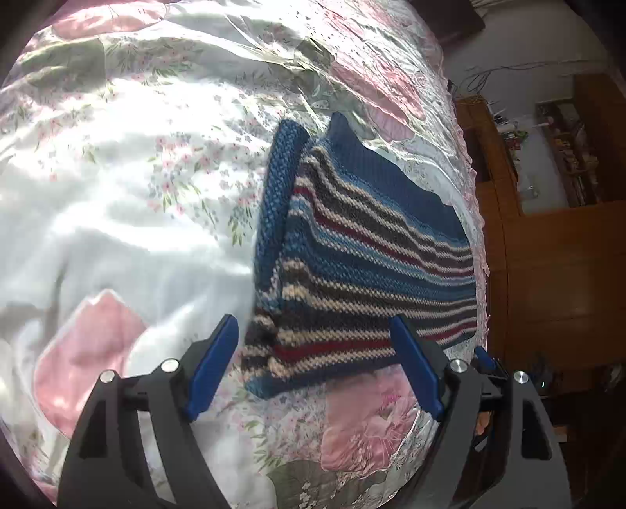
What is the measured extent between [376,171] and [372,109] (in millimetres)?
115

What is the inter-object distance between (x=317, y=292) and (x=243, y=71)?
220mm

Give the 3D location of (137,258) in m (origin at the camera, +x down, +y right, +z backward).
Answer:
(0.000, -0.102, -0.112)

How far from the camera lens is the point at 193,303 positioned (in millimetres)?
135

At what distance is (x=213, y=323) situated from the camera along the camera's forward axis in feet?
0.465

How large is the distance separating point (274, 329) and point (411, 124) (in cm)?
49.5

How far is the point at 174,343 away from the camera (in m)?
0.119

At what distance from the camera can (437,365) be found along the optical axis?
79 millimetres

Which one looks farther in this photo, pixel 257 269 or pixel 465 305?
pixel 465 305

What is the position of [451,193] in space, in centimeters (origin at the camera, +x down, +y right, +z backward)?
(-15.7, 33.4, -50.5)

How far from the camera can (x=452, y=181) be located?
1.718 ft

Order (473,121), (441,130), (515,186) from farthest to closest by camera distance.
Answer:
(473,121) → (515,186) → (441,130)

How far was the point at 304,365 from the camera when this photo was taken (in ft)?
0.563

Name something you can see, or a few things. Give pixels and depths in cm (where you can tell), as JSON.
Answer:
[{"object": "wooden cabinet", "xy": [547, 274]}, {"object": "striped knit sweater", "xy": [363, 249], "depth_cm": 23.8}, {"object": "shiny floral bedspread", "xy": [128, 164], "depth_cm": 11.1}]

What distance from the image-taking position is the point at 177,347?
0.394 feet

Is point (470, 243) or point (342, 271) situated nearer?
point (342, 271)

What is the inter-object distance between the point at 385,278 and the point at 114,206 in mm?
250

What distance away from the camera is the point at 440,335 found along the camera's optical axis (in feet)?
1.070
